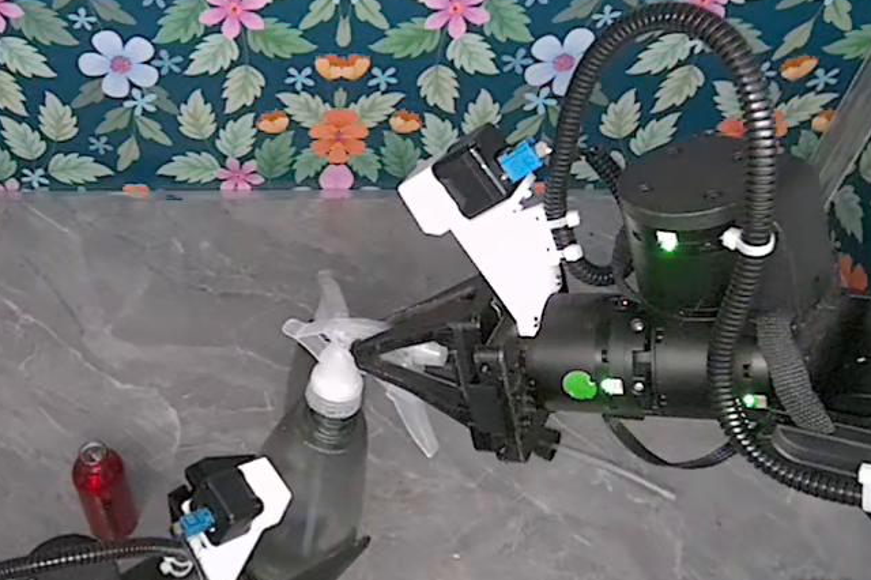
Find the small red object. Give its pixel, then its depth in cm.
(101, 474), 88.0 cm
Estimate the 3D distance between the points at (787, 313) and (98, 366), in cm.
80.4
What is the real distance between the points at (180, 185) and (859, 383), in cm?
96.4
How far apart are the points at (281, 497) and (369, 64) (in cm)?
67.2
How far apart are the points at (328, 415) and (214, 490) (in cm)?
7.6
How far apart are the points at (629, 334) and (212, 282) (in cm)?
74.5
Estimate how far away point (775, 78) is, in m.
1.140
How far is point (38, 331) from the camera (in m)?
1.107
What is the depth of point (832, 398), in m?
0.379
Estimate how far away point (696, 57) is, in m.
1.116
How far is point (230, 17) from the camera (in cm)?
107.9
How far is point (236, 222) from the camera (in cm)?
122.5
